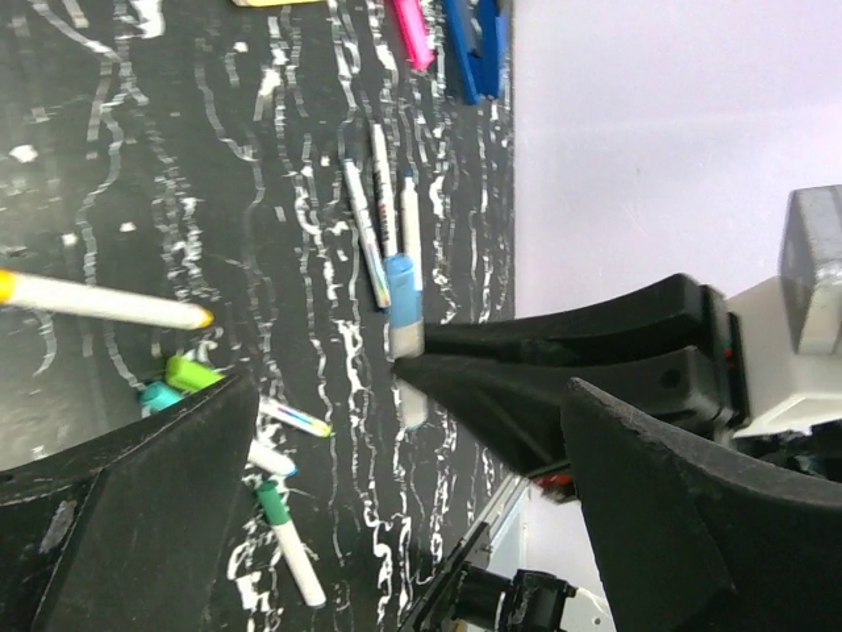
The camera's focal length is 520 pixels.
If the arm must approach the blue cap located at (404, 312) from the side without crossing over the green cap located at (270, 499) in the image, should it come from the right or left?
right
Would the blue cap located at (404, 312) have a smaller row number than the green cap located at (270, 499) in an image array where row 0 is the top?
yes
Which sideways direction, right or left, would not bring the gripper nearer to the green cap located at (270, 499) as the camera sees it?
right
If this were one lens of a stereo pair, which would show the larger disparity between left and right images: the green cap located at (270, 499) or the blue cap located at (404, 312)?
the blue cap
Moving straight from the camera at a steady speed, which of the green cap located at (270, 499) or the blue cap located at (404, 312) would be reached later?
the green cap
